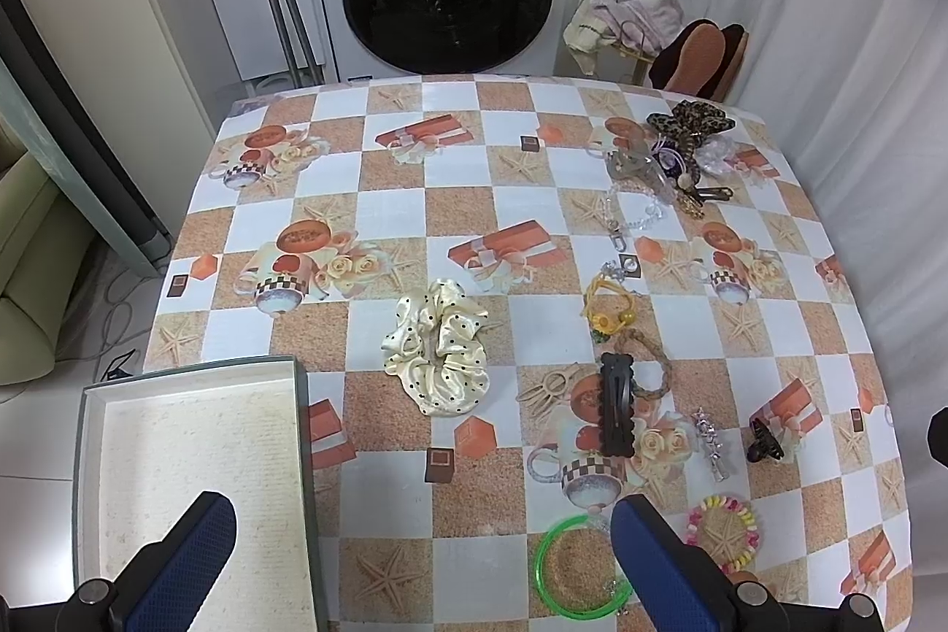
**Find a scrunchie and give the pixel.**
438,347

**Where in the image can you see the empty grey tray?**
88,496

